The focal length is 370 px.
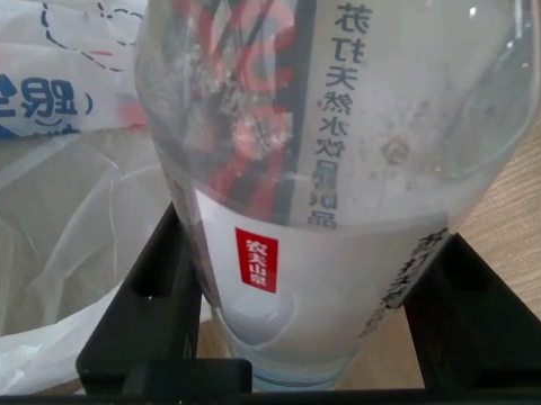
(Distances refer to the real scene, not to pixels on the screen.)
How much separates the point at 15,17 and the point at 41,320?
0.166m

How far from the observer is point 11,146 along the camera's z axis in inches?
8.36

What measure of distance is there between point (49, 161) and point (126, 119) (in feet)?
0.204

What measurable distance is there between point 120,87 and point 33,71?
0.175 ft

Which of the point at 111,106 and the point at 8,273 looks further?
the point at 111,106

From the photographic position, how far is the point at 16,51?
0.659 feet

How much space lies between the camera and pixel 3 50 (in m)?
0.194

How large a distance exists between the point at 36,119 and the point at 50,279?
3.81 inches

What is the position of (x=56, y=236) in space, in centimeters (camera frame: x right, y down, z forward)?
(-12.4, 2.0, 21.0)

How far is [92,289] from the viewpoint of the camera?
22.1 centimetres

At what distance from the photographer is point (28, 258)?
198 millimetres

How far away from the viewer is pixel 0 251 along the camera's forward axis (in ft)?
0.621

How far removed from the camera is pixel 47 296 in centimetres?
20.2

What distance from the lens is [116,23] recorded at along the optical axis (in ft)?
0.723

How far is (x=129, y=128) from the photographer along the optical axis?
0.263 m

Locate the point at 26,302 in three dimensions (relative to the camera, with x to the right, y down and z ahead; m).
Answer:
(-0.131, 0.054, 0.194)

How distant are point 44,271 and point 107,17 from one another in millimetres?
153

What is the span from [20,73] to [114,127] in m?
0.064

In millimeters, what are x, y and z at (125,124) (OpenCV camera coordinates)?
(-104, -57, 263)
